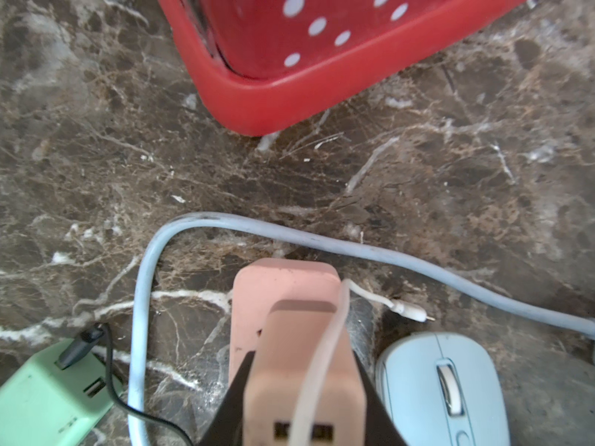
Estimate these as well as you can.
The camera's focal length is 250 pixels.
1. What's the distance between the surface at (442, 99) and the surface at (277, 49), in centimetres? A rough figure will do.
11 centimetres
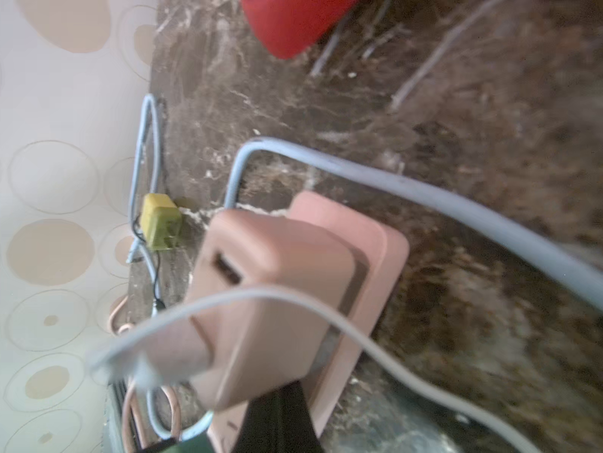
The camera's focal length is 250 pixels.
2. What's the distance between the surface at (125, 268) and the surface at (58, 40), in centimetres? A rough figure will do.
34 centimetres
